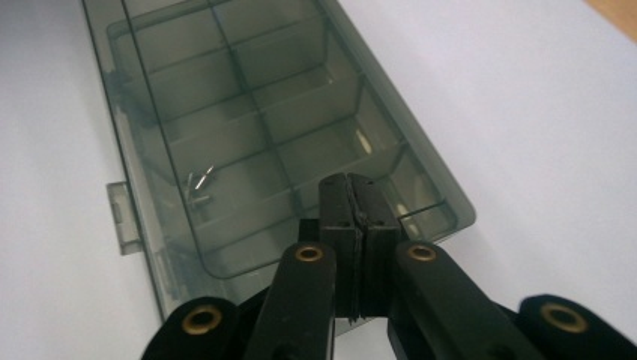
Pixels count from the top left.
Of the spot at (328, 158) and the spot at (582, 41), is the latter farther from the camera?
Yep.

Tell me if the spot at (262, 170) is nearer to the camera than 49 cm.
Yep.

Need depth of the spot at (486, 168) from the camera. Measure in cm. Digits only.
21.0

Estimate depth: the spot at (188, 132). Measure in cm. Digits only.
21.7

